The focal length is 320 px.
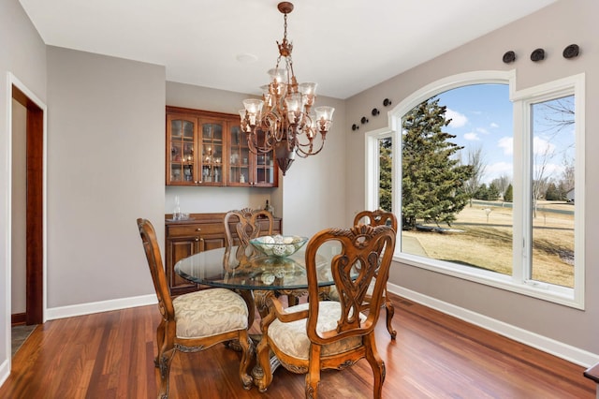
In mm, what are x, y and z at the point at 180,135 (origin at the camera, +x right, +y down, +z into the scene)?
(-1544, -829, 4156)

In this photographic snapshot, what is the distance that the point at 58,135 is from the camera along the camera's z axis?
3277 millimetres

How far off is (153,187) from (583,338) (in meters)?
4.15

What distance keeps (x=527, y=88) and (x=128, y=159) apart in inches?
155

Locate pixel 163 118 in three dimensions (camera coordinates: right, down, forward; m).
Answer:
(-1.59, -0.94, 3.74)

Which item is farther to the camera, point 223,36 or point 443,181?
point 443,181

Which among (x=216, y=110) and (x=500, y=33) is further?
(x=216, y=110)

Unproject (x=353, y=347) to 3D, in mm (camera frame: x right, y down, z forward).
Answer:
(299, 820, 1787)

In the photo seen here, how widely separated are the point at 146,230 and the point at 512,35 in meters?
3.32

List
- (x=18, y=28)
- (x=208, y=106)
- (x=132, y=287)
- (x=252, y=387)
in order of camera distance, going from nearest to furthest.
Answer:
1. (x=252, y=387)
2. (x=18, y=28)
3. (x=132, y=287)
4. (x=208, y=106)

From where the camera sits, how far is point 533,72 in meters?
2.68

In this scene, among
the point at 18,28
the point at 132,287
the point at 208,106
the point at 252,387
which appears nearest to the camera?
the point at 252,387

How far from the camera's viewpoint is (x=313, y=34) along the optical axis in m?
3.00

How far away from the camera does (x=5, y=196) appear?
89.3 inches

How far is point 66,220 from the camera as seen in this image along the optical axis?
3316 millimetres

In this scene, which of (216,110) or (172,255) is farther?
(216,110)

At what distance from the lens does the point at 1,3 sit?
2.18 m

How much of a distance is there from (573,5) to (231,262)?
3205mm

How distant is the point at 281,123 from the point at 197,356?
1.90 m

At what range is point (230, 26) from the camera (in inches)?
113

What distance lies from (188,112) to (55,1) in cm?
178

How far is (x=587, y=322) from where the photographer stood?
234cm

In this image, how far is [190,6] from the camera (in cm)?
256
